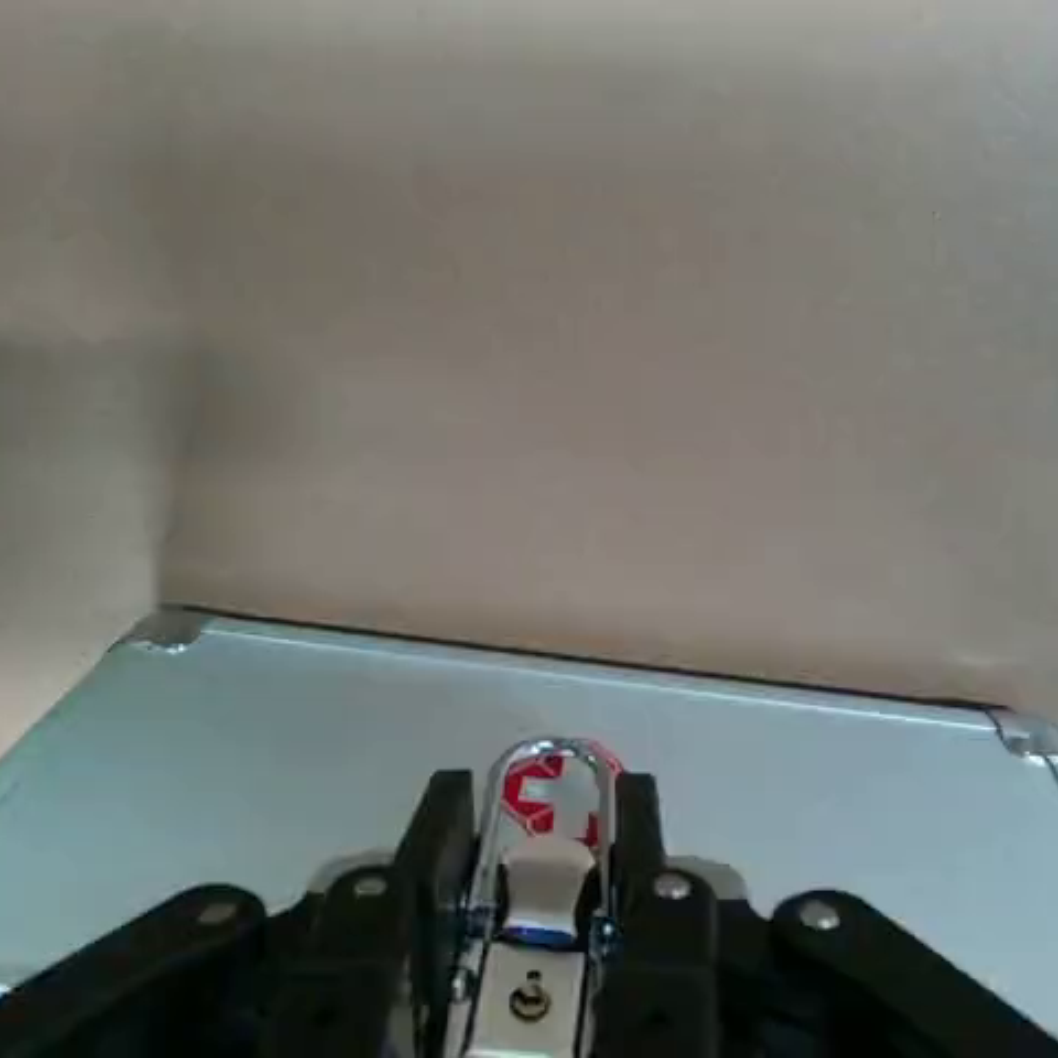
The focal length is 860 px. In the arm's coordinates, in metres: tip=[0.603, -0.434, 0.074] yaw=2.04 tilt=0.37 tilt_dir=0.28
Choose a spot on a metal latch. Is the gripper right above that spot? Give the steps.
Metal latch: pixel (541, 847)
Where the gripper would land: (547, 818)
Offset right in the picture ≈ -0.001 m
Offset up in the picture ≈ -0.004 m
Picture right, in the arm's axes = (cos(yaw), sin(yaw)) = (cos(2.04), sin(2.04)) = (-0.452, 0.892)
Picture up, in the arm's axes = (-sin(yaw), cos(yaw)) = (-0.892, -0.452)
Move = offset right × picture right + offset up × picture up = -0.001 × (-0.452, 0.892) + (-0.004) × (-0.892, -0.452) = (0.004, 0.001) m
Target = tip + move = (0.603, -0.434) + (0.004, 0.001) = (0.607, -0.433) m
Distance to move = √(0.004² + 0.001²) = 0.004 m
Lined up (within 0.02 m)? 0.004 < 0.02, so yes
